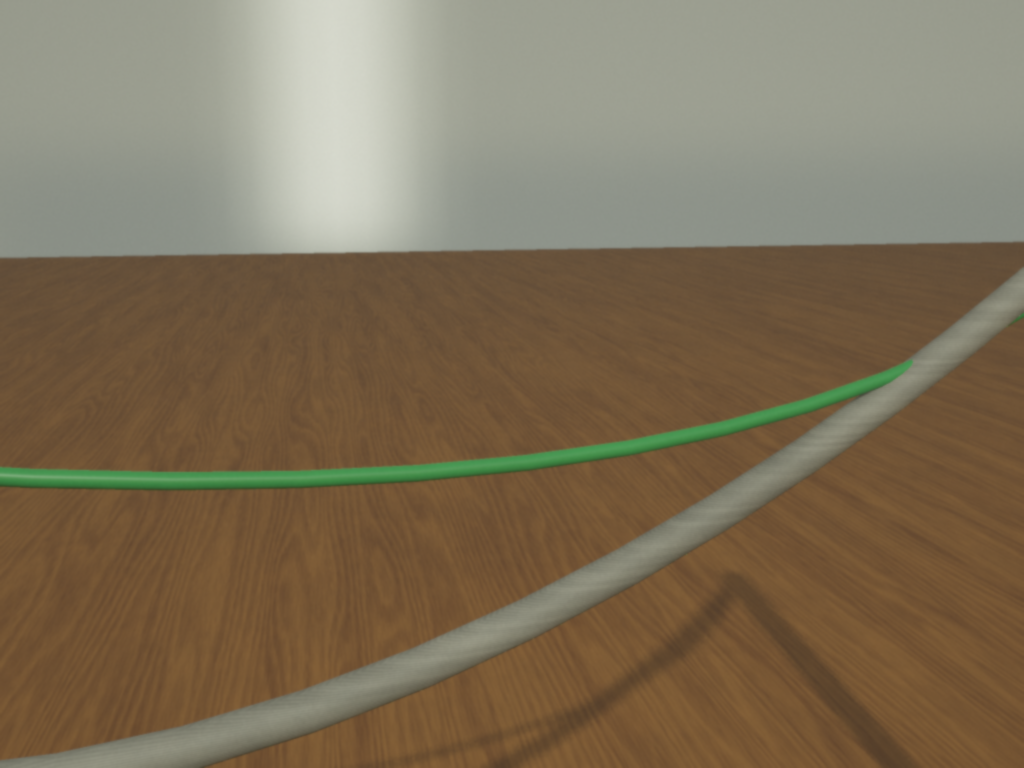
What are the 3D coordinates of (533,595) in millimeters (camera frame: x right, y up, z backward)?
(5, -47, -250)

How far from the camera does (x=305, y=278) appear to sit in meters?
3.140

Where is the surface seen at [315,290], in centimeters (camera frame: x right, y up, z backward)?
(-49.7, 23.7, -281.9)

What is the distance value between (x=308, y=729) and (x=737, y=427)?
0.384ft

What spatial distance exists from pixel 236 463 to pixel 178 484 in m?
0.957

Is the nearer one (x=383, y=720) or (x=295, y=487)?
(x=295, y=487)

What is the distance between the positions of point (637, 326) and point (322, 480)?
6.376ft

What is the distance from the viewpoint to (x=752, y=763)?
56.0cm

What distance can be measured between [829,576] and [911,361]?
574 millimetres

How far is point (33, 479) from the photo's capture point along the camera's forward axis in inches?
7.98

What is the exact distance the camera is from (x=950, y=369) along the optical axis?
0.280 metres

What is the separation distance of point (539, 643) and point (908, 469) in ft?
1.840

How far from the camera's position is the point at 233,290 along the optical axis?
2.826 m

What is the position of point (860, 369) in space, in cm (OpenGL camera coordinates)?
(52.3, 2.2, -167.0)

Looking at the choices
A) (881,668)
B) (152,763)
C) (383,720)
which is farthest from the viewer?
(881,668)

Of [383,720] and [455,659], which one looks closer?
[455,659]

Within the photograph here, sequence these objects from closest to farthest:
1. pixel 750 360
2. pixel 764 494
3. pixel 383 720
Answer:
pixel 764 494 → pixel 383 720 → pixel 750 360

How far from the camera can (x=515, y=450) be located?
1.192 meters

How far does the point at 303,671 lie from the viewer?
0.665m

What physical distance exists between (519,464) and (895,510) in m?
0.814

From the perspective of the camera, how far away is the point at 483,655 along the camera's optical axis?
0.795 ft

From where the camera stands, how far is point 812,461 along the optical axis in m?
0.268

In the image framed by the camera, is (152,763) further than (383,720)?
No
